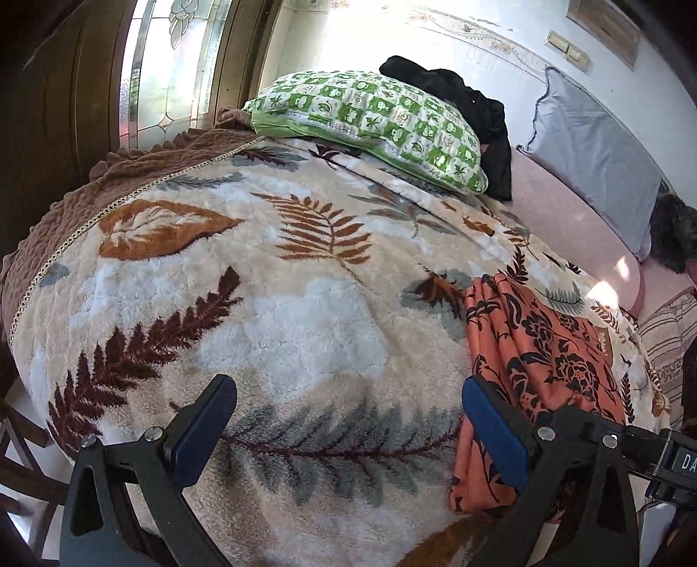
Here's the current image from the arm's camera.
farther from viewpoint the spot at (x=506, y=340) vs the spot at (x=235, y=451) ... The spot at (x=506, y=340)
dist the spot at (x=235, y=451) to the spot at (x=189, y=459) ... 6.7 cm
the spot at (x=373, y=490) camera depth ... 12.5 cm
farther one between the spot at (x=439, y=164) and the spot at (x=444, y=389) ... The spot at (x=439, y=164)
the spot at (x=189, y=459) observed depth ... 6.2 cm
